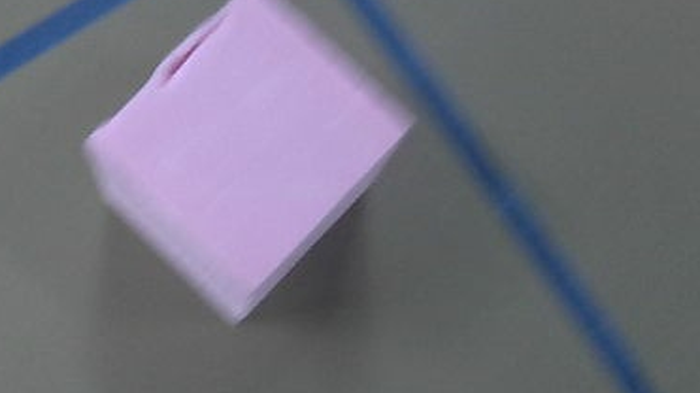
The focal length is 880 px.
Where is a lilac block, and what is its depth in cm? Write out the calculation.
Pixel: (255, 135)
Opposite edges: (162, 65), (328, 228)
Apparent span = sqrt((328 - 162)^2 + (228 - 65)^2) = 233 px
True span: about 6.1 cm
Distance from the camera = focal length * true span / apparent span = 880 * 6.1 / 233 = 23.0 cm
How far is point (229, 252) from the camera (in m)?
0.224
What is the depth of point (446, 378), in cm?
28.7
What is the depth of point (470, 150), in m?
0.302
